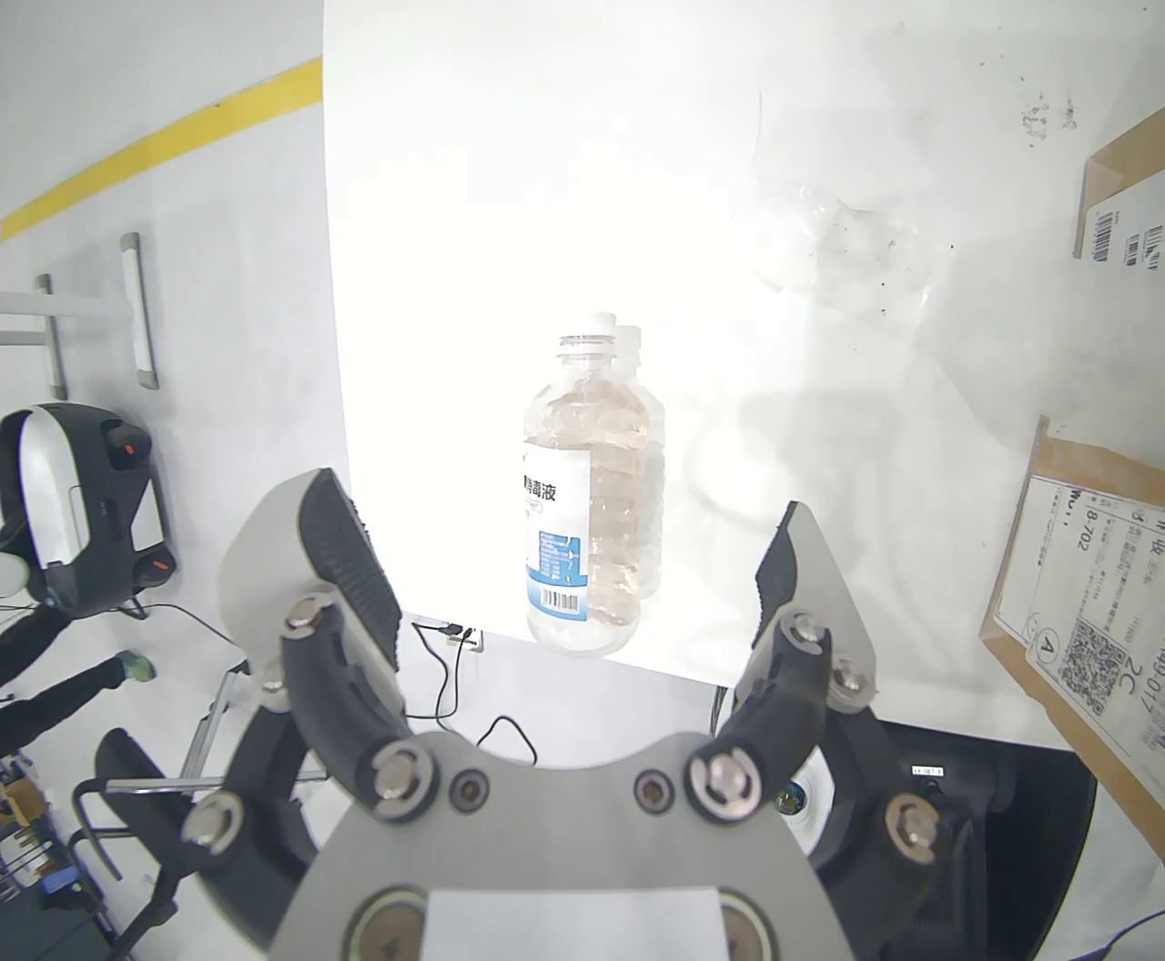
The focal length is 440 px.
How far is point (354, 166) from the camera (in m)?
0.282
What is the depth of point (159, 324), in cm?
127.3
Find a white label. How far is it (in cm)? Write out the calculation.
Pixel: (556, 479)
Endpoints: (557, 450), (557, 616)
Apparent size = 616 − 450 = 166 px
Physical size ≈ 8.7 cm
Depth = focal length × physical size ÷ apparent size = 440 × 8.7 ÷ 166 = 23.1 cm
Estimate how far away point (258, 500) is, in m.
1.266
